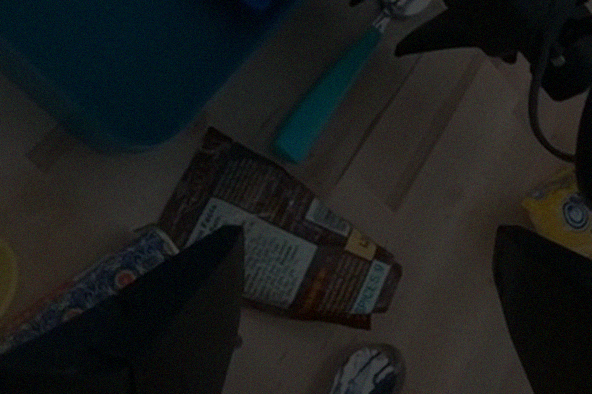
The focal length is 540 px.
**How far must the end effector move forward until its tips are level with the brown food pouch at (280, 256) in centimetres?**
14.6 cm

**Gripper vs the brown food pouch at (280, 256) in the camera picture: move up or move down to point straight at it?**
down

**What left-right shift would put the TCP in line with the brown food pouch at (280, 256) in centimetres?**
3.4 cm left

